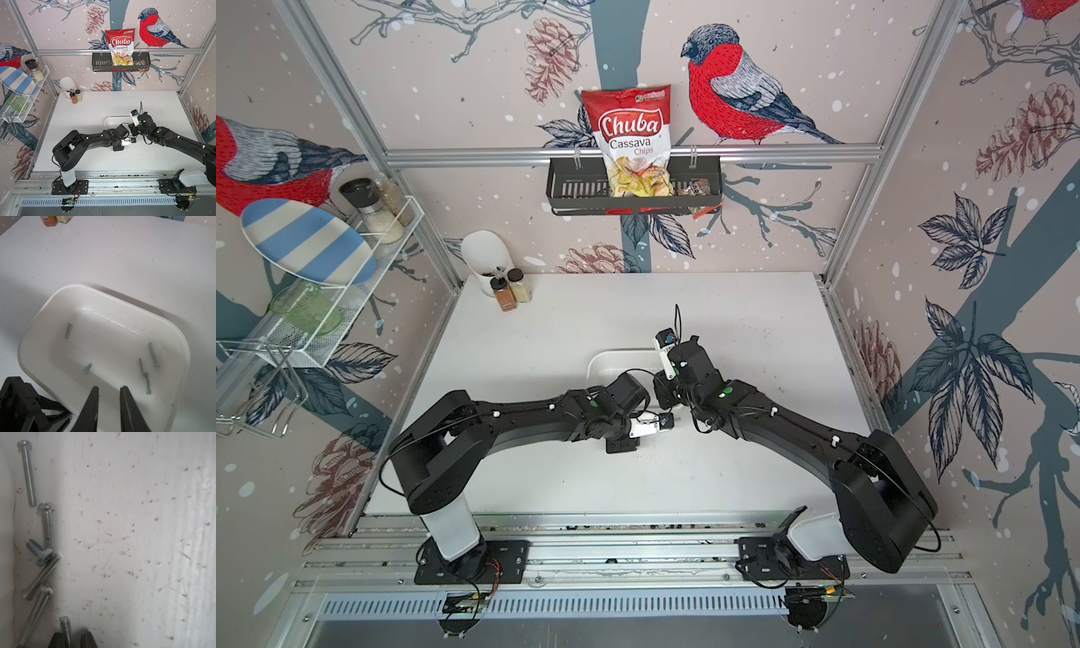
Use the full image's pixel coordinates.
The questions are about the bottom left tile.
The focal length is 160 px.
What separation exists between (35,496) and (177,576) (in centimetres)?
8.9

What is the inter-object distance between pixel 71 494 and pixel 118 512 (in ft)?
0.093

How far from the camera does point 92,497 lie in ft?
0.298

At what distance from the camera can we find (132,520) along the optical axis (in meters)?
0.091

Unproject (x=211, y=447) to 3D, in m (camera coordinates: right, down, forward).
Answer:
(0.046, -0.040, 0.089)

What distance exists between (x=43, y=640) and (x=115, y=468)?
106 millimetres

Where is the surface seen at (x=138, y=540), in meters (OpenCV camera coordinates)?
(0.015, 0.001, 0.092)

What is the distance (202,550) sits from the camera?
9.2 cm

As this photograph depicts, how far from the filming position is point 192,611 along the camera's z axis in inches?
3.69

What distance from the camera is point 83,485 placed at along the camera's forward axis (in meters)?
0.090

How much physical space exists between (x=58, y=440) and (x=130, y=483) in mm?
46

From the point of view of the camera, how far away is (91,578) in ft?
0.305

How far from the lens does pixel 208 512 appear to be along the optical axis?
0.091 m

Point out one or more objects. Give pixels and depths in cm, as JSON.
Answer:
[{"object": "desk", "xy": [169, 531], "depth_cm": 9.2}]

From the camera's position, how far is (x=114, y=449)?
0.293 ft
